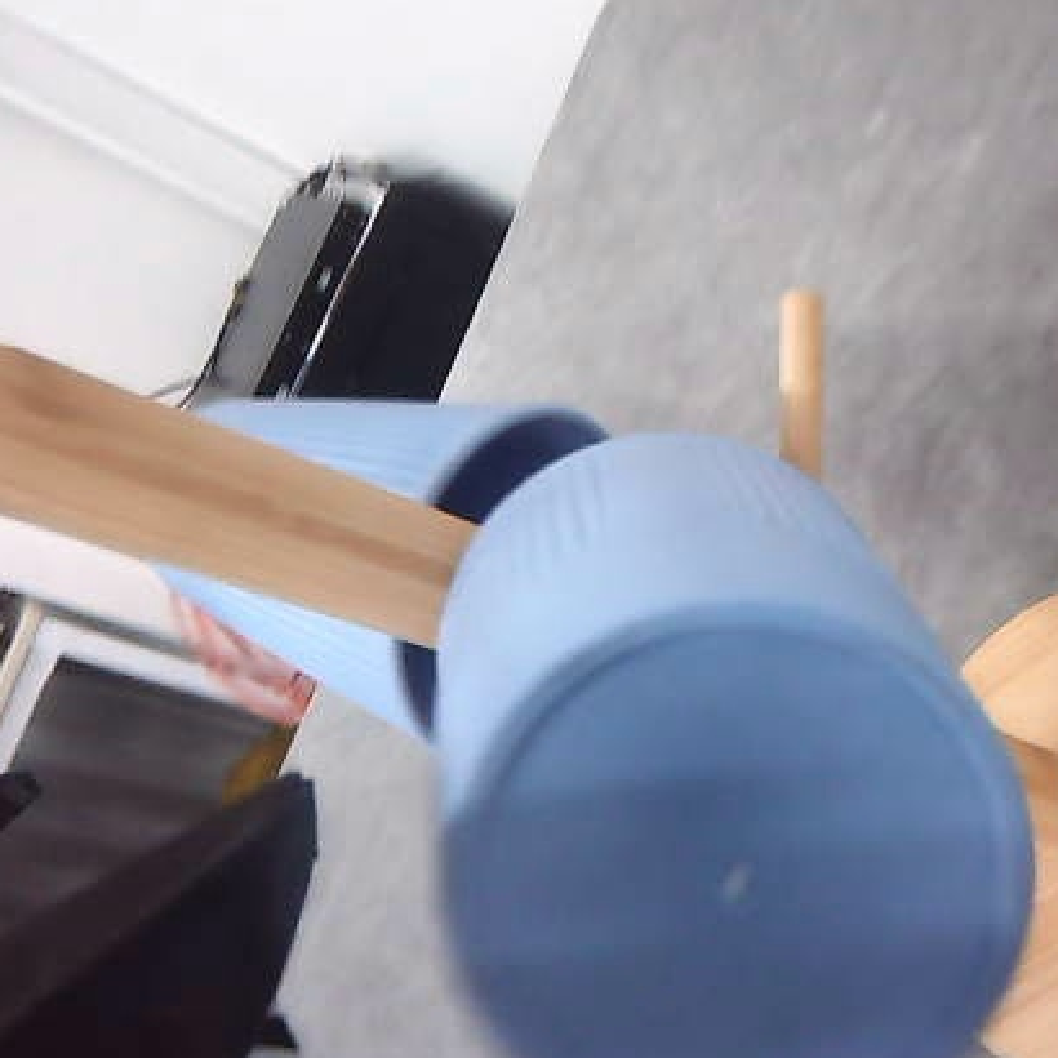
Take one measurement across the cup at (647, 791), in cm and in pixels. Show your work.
Physical size ~ 5.3 cm
Opposite edges: (439, 799), (1014, 778)
Apparent size = sqrt((1014 - 439)**2 + (799 - 778)**2) = 575 px
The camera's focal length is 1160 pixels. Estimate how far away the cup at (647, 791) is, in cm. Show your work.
Distance = focal length * physical size / apparent size = 1160 * 5.3 / 575 = 10.7 cm
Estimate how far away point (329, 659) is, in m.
0.265
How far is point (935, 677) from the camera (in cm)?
10.7
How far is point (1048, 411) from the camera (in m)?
0.421
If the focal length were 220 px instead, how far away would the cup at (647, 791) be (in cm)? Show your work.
Distance = focal length * physical size / apparent size = 220 * 5.3 / 575 = 2.0 cm
